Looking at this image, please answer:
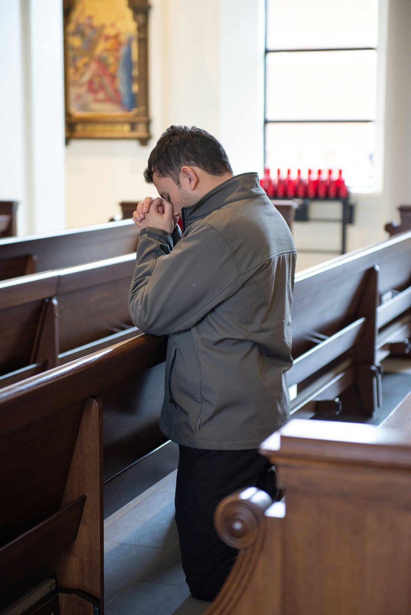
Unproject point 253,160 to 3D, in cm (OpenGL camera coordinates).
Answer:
(57, 177, -876)

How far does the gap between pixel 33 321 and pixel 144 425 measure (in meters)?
0.77

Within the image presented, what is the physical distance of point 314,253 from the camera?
8297 mm

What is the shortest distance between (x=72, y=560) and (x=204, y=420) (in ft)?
1.52

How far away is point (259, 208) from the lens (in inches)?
72.3

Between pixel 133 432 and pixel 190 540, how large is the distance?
0.33m

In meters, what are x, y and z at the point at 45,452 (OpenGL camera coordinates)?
(-0.35, -0.32, -1.60)

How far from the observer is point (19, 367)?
8.75ft

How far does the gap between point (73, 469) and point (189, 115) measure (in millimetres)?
7276

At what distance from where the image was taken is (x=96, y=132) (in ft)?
29.2

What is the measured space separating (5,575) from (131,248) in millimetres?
3509

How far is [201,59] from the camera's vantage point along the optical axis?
8.35m

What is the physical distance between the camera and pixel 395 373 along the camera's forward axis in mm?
4820

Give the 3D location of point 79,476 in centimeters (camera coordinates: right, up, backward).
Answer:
(-30, -40, -172)

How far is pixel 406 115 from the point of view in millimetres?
8469

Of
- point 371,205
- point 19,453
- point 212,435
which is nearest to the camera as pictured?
point 19,453

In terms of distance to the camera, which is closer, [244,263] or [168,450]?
[244,263]

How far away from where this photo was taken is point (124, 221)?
480 centimetres

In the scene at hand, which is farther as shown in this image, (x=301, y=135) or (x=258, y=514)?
(x=301, y=135)

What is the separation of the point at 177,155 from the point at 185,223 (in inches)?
6.8

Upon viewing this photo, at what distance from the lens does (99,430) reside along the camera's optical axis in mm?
1696

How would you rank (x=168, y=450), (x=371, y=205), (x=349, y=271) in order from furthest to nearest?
1. (x=371, y=205)
2. (x=349, y=271)
3. (x=168, y=450)

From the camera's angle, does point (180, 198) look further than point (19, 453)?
Yes
